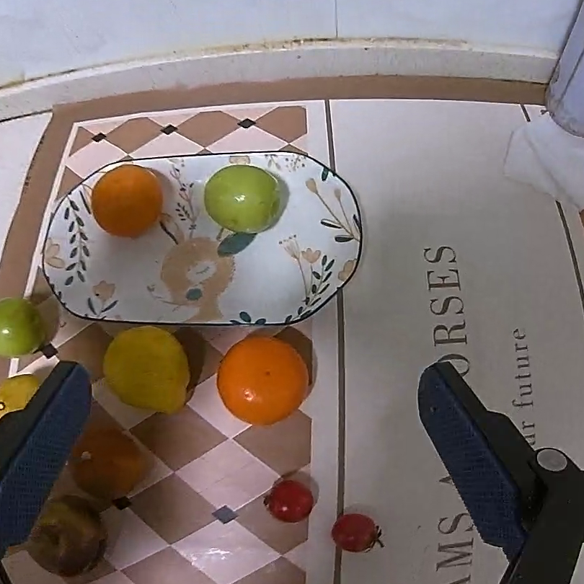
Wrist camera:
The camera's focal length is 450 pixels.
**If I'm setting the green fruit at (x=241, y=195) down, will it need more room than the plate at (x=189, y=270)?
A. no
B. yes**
A. no

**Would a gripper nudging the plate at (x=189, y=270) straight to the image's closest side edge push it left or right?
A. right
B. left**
B. left

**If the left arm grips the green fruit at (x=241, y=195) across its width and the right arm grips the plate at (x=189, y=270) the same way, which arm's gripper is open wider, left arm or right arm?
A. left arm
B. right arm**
B. right arm

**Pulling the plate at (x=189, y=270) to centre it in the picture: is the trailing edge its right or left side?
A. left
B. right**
A. left

